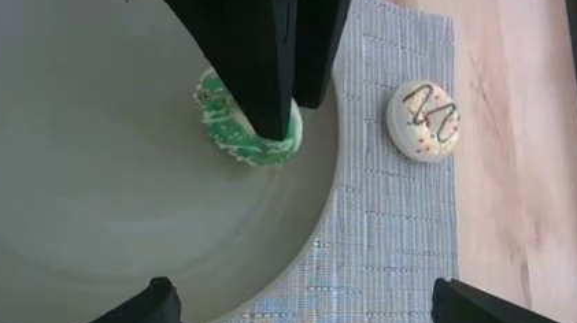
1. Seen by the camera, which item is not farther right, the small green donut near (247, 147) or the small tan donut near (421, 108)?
The small green donut
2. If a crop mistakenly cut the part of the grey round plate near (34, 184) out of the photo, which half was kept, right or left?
Right
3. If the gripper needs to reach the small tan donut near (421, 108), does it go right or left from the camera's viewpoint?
Right
